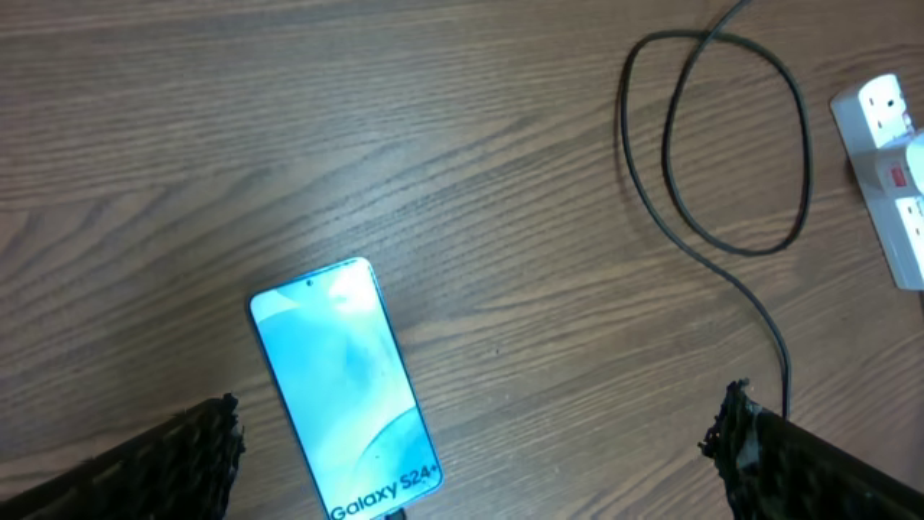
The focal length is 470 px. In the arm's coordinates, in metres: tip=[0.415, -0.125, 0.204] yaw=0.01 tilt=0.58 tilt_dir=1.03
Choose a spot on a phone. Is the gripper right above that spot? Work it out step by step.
Phone: at (322, 322)
Going straight down, the gripper lands at: (355, 324)
Offset right in the image ≈ -0.020 m
Offset up in the image ≈ 0.001 m
Image right, in the arm's axes = (cos(yaw), sin(yaw)) = (cos(0.01), sin(0.01)) = (1.000, 0.010)
Image up, in the arm's axes = (-sin(yaw), cos(yaw)) = (-0.010, 1.000)
Move = offset right * image right + offset up * image up = -0.020 * (1.000, 0.010) + 0.001 * (-0.010, 1.000) = (-0.020, 0.001) m
Goal = tip + move = (0.415, -0.125) + (-0.020, 0.001) = (0.395, -0.124) m
Length of the move = sqrt((-0.020)^2 + 0.001^2) = 0.02002 m
Lined up (within 0.02 m)? 0.02002 >= 0.02, so no
